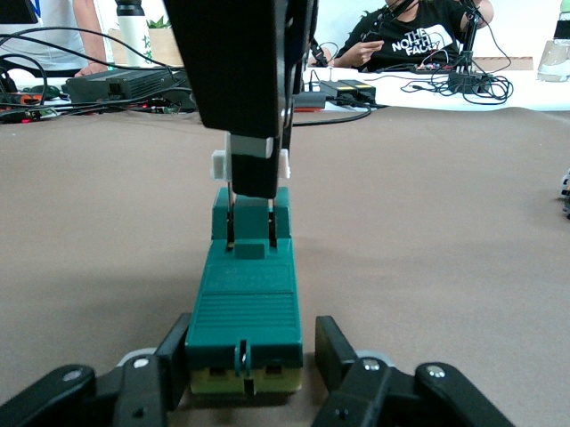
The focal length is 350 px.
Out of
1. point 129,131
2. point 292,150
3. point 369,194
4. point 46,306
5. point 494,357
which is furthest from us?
point 129,131

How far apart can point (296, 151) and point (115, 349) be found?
303 mm

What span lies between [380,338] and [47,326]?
0.541 feet

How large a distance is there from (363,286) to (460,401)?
0.10m

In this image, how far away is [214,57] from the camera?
109 millimetres

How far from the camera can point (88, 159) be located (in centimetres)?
39.9

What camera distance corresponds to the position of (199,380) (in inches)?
5.09

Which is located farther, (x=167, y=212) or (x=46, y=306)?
(x=167, y=212)

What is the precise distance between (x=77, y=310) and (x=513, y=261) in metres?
0.26

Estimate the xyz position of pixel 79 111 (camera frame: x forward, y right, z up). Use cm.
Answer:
(60.8, -36.9, 18.8)

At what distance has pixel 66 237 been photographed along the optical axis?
0.812 feet

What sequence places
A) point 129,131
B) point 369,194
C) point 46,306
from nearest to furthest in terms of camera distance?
1. point 46,306
2. point 369,194
3. point 129,131

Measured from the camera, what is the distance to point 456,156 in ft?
1.28

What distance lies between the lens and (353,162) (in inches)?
14.86

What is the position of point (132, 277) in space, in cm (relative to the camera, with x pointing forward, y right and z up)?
(20.5, -9.3, -3.6)

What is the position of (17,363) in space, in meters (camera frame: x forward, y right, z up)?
(0.153, -0.121, -0.065)

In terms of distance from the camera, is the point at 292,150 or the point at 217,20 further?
the point at 292,150

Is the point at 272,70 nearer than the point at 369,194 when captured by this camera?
Yes

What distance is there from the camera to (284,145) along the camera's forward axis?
171 mm

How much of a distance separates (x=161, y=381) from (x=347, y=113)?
0.54 m

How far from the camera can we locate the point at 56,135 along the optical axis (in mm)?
491

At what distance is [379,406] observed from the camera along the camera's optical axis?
0.293 feet

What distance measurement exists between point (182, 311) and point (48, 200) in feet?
0.69
